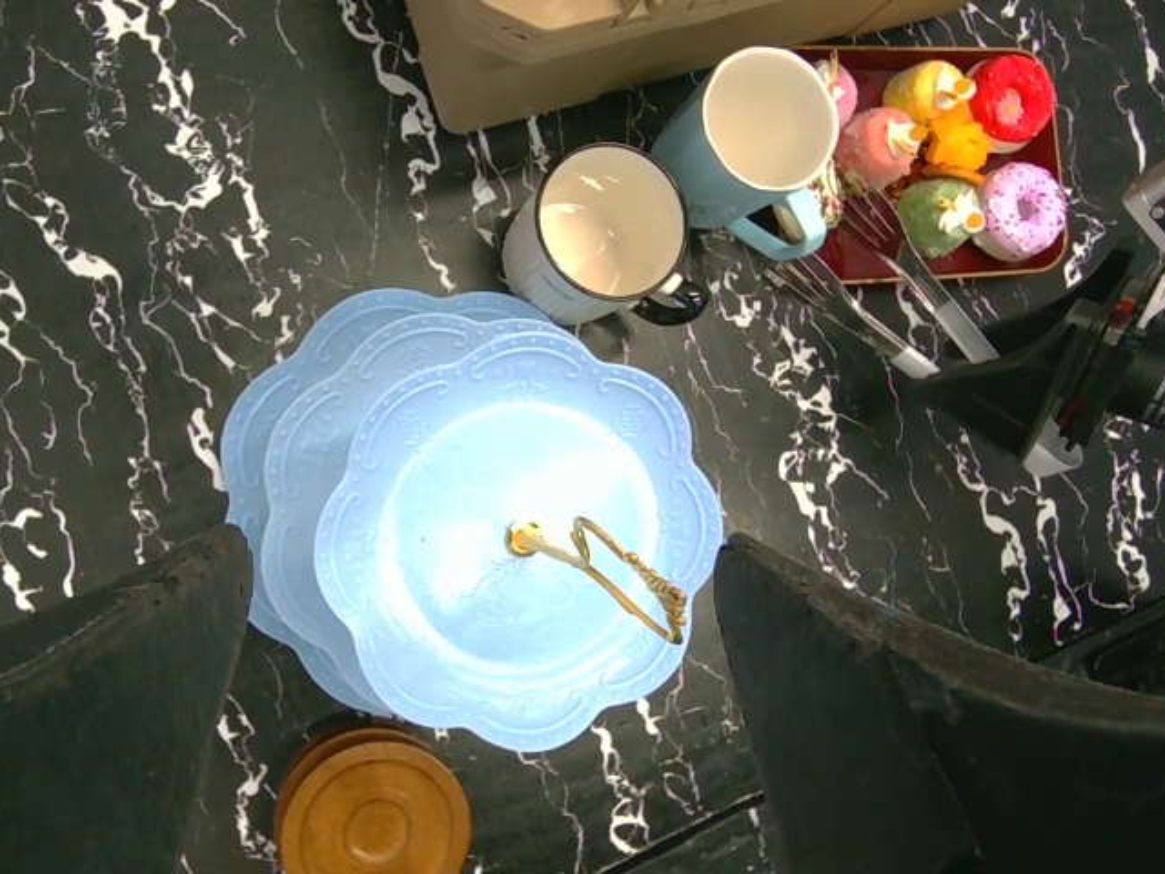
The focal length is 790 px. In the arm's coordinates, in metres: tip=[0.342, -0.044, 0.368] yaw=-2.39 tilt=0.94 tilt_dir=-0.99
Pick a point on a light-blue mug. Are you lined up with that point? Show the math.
Light-blue mug: pixel (745, 146)
Going straight down, the gripper lands at: (397, 508)
Offset right in the image ≈ 0.202 m
Offset up in the image ≈ 0.196 m
Image right, in the arm's axes = (cos(yaw), sin(yaw)) = (cos(-2.39), sin(-2.39)) = (-0.731, -0.683)
Image up, in the arm's axes = (-sin(yaw), cos(yaw)) = (0.683, -0.731)
Move = offset right × image right + offset up × image up = 0.202 × (-0.731, -0.683) + 0.196 × (0.683, -0.731) = (-0.014, -0.281) m
Goal = tip + move = (0.342, -0.044) + (-0.014, -0.281) = (0.328, -0.325) m
Distance to move = √((-0.014)² + (-0.281)²) = 0.281 m
Lined up (within 0.02 m)? 0.281 ≥ 0.02, so no
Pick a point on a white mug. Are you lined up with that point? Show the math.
White mug: pixel (594, 250)
Going straight down, the gripper lands at: (397, 508)
Offset right in the image ≈ 0.119 m
Offset up in the image ≈ 0.135 m
Image right, in the arm's axes = (cos(yaw), sin(yaw)) = (cos(-2.39), sin(-2.39)) = (-0.731, -0.683)
Image up, in the arm's axes = (-sin(yaw), cos(yaw)) = (0.683, -0.731)
Move = offset right × image right + offset up × image up = 0.119 × (-0.731, -0.683) + 0.135 × (0.683, -0.731) = (0.005, -0.180) m
Goal = tip + move = (0.342, -0.044) + (0.005, -0.180) = (0.347, -0.224) m
Distance to move = √(0.005² + (-0.180)²) = 0.180 m
Lined up (within 0.02 m)? 0.180 ≥ 0.02, so no
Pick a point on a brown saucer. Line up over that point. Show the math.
Brown saucer: pixel (374, 820)
Going straight down, the gripper lands at: (397, 508)
Offset right in the image ≈ 0.010 m, ignoring height (the point only appears left of the landing spot because of the viewpoint)
Offset up in the image ≈ -0.190 m
Image right, in the arm's axes = (cos(yaw), sin(yaw)) = (cos(-2.39), sin(-2.39)) = (-0.731, -0.683)
Image up, in the arm's axes = (-sin(yaw), cos(yaw)) = (0.683, -0.731)
Move = offset right × image right + offset up × image up = 0.010 × (-0.731, -0.683) + (-0.190) × (0.683, -0.731) = (-0.137, 0.132) m
Goal = tip + move = (0.342, -0.044) + (-0.137, 0.132) = (0.205, 0.088) m
Distance to move = √((-0.137)² + 0.132²) = 0.190 m
Lined up before the move (within 0.02 m)? 0.190 ≥ 0.02, so no
